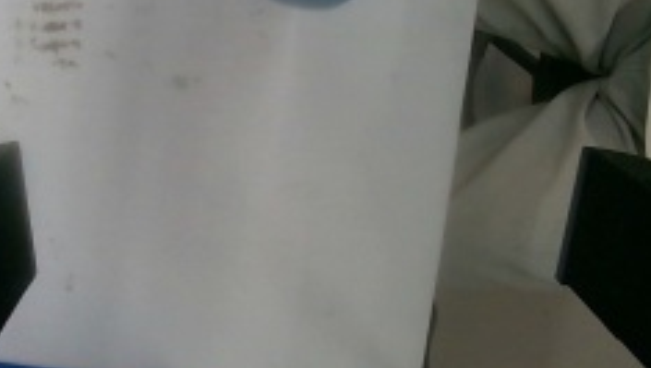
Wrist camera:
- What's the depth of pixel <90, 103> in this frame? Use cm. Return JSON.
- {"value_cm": 33.5}
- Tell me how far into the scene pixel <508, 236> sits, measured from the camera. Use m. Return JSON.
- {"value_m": 0.515}
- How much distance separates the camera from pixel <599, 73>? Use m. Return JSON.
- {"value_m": 0.557}
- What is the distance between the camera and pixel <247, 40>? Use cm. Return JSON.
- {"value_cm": 33.8}
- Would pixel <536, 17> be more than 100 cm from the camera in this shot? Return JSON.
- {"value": false}
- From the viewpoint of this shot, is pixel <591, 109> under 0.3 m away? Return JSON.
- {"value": false}
